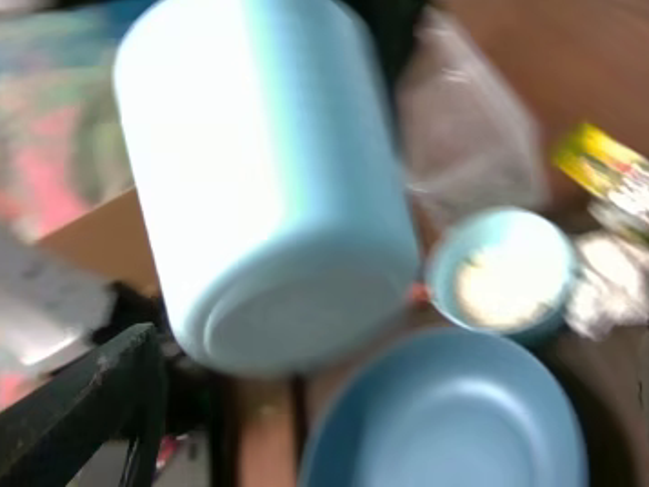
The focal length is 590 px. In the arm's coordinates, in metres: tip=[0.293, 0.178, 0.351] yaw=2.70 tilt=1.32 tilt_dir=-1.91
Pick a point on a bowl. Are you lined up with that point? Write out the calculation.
Bowl: at (511, 229)
Spot straight below the gripper: below the image
Gap right in the image ~ -0.033 m
Gap up in the image ~ 0.311 m
Image right, in the arm's axes = (cos(yaw), sin(yaw)) = (cos(2.70), sin(2.70)) = (-0.904, 0.427)
Image up, in the arm's axes = (-sin(yaw), cos(yaw)) = (-0.427, -0.904)
Move = gap right * image right + gap up * image up = -0.033 * (-0.904, 0.427) + 0.311 * (-0.427, -0.904) = (-0.103, -0.295) m
New position = tip + move = (0.293, 0.178) + (-0.103, -0.295) = (0.190, -0.117) m
Distance to move = sqrt((-0.103)**2 + (-0.295)**2) = 0.312 m
Lined up (within 0.02 m)? 0.312 >= 0.02, so no
